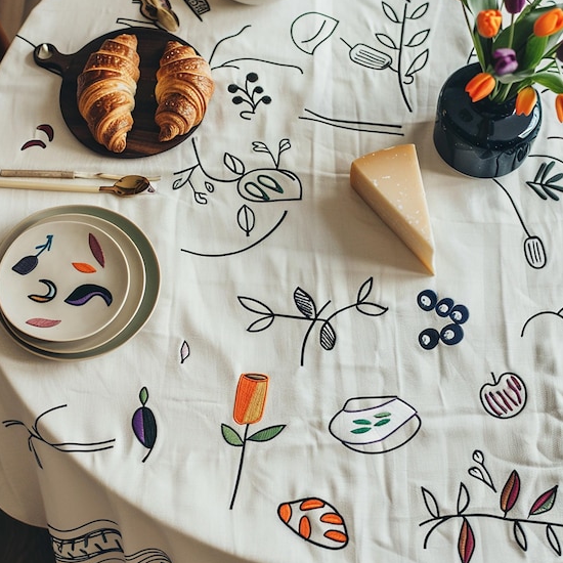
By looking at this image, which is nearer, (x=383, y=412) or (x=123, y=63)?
(x=383, y=412)

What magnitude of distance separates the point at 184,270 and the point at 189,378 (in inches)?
6.8

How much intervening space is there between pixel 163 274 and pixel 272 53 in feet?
1.56

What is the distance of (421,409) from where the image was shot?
1008 mm

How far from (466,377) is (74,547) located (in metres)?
0.66

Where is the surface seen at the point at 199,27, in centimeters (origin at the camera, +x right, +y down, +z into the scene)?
(-15, -47, 132)

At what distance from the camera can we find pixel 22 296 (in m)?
1.05

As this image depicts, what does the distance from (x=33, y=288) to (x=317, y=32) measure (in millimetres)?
691

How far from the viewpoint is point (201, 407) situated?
3.32ft

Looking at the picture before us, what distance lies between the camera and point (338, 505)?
0.95m

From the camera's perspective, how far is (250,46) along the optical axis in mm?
1299

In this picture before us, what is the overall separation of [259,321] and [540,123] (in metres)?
0.55

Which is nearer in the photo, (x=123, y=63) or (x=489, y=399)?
(x=489, y=399)

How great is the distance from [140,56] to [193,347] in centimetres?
56

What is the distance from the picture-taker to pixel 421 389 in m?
1.02

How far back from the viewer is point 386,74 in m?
1.27

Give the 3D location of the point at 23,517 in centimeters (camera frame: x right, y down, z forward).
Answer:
(-50, 46, 140)

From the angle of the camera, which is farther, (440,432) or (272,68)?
(272,68)

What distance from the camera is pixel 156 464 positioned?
97 cm

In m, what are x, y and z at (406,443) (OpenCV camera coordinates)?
(0.17, 0.22, 0.98)

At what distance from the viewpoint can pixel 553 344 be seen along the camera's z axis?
1.05 metres
